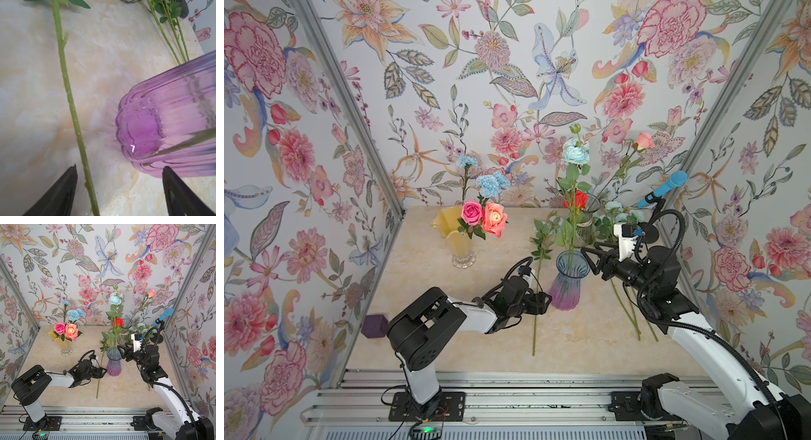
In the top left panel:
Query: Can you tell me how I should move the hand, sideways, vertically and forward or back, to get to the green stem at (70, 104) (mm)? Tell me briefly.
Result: Go 52 mm left, 31 mm up and 52 mm forward.
